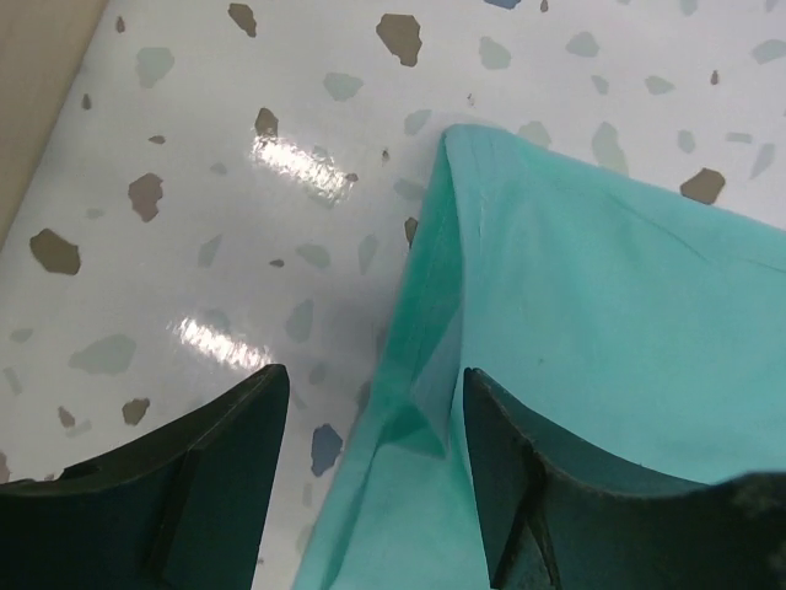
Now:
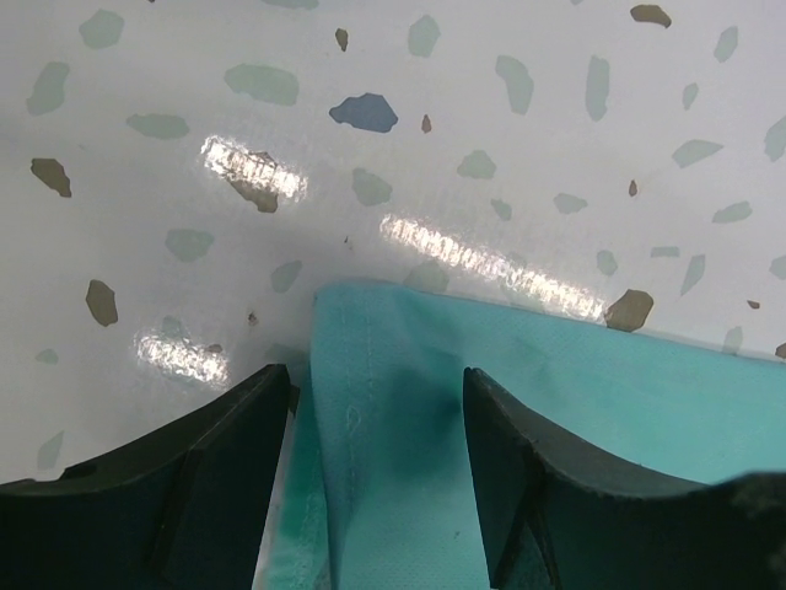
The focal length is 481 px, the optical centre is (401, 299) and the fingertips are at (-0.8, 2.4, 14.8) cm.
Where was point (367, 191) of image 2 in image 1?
[491, 56]
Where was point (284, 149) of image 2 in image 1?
[427, 14]
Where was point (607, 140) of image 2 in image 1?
[696, 32]
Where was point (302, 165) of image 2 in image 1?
[440, 28]
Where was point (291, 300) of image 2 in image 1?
[419, 142]
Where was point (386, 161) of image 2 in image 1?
[508, 33]
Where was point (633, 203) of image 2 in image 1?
[713, 91]
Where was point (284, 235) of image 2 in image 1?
[419, 87]
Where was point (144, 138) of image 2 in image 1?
out of view
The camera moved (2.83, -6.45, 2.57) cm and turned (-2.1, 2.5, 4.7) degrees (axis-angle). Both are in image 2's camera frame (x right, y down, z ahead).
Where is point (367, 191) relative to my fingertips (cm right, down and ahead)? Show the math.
Match in image 1: (491, 56)
Lens distortion: small
Corrected for the turn = (491, 56) rotated by (2.1, -2.5, -4.7) degrees = (450, 29)
Disparity in y = 29 - 191 = -162 px
Pixels from centre = 29 - 299 = -270 px
Depth = (focal length * move down - pixels from centre * move ahead) / disparity = (481 * (-6.45) - (-270) * 2.57) / (-162) = (-3102.45 - (-693.9)) / (-162) = -2408.55 / (-162) = 14.9 cm
Right of the camera = (x - centre x) * depth / focal length = (367 - 401) * 14.9 / 481 = -1.1 cm
Down from the camera = (y - centre y) * depth / focal length = (191 - 299) * 14.9 / 481 = -3.3 cm
From the fingertips = (right, down, depth) - fingertips = (-1.1, -3.3, 14.9) - (-0.8, 2.4, 14.8) = (-0.3, -5.7, 0.1) cm
Is that point where the fingertips would close? no
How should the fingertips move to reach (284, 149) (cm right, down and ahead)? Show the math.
Match in image 1: (427, 14)
Lens distortion: small
Corrected for the turn = (427, 14) rotated by (2.1, -2.5, -4.7) degrees = (382, -11)
Disparity in y = -11 - 149 = -160 px
Pixels from centre = -11 - 299 = -310 px
Depth = (focal length * move down - pixels from centre * move ahead) / disparity = (481 * (-6.45) - (-310) * 2.57) / (-160) = (-3102.45 - (-796.7)) / (-160) = -2305.75 / (-160) = 14.4 cm
Right of the camera = (x - centre x) * depth / focal length = (284 - 401) * 14.4 / 481 = -3.5 cm
Down from the camera = (y - centre y) * depth / focal length = (149 - 299) * 14.4 / 481 = -4.5 cm
From the fingertips = (right, down, depth) - fingertips = (-3.5, -4.5, 14.4) - (-0.8, 2.4, 14.8) = (-2.7, -6.9, -0.4) cm
Is that point where the fingertips would close? no
